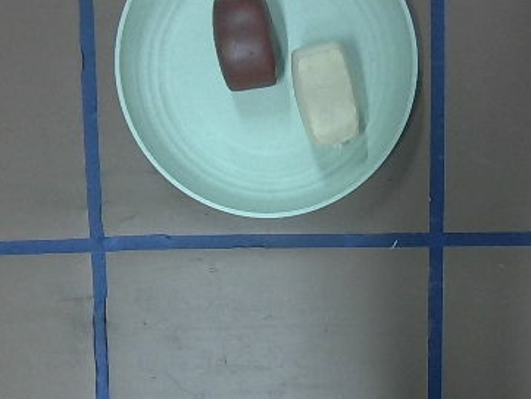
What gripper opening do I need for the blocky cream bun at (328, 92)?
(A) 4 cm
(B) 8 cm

(A)

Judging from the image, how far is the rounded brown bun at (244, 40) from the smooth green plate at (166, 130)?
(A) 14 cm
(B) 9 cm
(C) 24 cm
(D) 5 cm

(B)

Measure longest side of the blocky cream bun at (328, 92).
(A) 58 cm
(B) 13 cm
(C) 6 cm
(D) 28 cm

(C)

